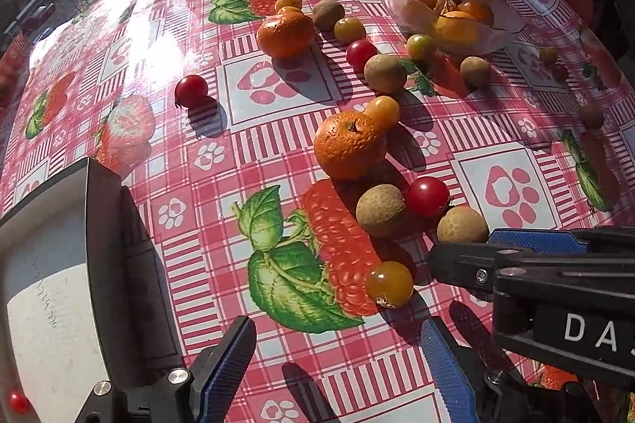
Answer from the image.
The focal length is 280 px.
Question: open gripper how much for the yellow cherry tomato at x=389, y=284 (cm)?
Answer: 2.2 cm

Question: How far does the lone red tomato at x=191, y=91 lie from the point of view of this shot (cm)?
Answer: 14.0 cm

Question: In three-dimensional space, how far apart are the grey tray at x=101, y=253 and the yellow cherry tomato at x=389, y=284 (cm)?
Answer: 14.8 cm

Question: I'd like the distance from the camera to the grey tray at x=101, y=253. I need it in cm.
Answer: 11.0 cm

